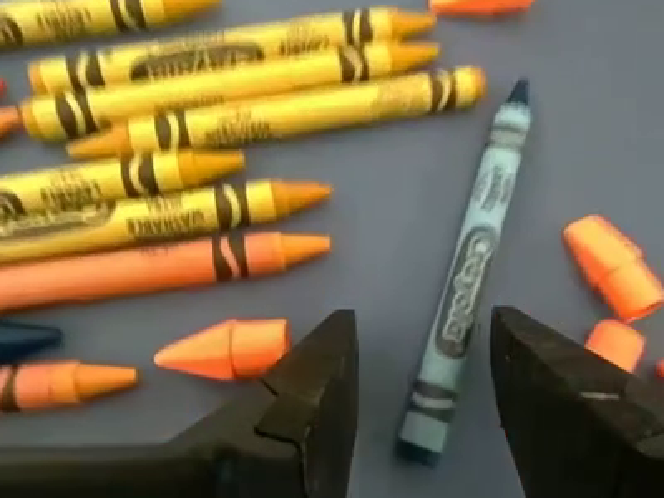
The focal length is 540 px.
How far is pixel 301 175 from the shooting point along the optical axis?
0.121 m

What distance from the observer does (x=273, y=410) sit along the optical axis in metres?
0.067

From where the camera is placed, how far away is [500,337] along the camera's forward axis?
0.312ft

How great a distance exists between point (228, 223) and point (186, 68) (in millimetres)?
37

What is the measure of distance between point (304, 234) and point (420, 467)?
5.3 centimetres

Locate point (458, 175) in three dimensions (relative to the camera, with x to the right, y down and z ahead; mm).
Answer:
(29, -17, 123)

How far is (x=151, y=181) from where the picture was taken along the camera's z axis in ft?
0.372

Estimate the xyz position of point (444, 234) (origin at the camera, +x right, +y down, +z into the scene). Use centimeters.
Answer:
(2.5, -0.3, 11.9)

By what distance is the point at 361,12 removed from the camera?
0.128 m

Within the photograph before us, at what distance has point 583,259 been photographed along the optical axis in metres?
0.116

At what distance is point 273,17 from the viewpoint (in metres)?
0.131

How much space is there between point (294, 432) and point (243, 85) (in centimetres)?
8.4

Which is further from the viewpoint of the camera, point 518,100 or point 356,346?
point 518,100

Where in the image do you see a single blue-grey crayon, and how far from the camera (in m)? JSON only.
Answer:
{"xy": [468, 276], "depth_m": 0.113}

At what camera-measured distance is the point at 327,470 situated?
7.5cm

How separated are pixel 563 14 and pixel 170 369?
0.129m

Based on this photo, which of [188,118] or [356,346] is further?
[188,118]

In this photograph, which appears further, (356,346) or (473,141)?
(473,141)
